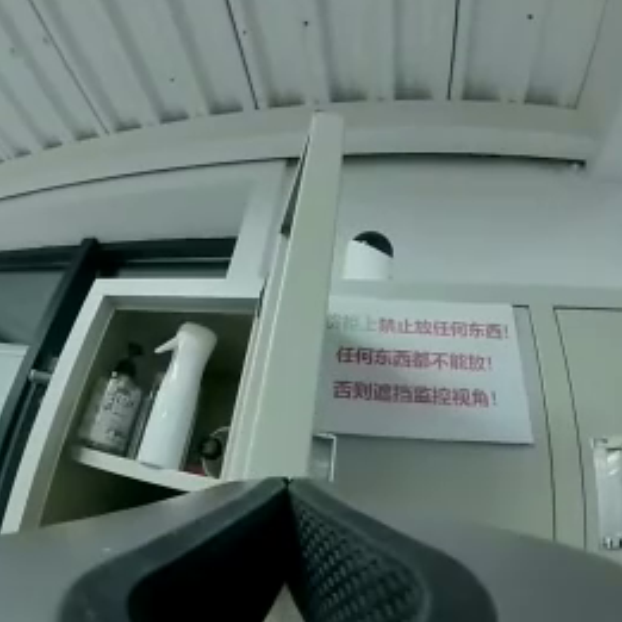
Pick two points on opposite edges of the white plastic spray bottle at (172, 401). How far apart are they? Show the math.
Real span ~ 19.4 cm
Edge pixels: (156, 464), (193, 321)
Span in the image = sqrt((193 - 156)**2 + (464 - 321)**2) = 148 px
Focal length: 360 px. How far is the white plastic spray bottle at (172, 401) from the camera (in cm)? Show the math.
Distance from the camera = focal length * real span / span in the image = 360 * 19.4 / 148 = 47.2 cm
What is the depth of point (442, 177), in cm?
114.3
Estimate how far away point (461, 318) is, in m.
0.362
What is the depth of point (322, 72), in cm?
114.1
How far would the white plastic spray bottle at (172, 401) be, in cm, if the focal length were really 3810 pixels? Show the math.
Distance from the camera = focal length * real span / span in the image = 3810 * 19.4 / 148 = 499.4 cm
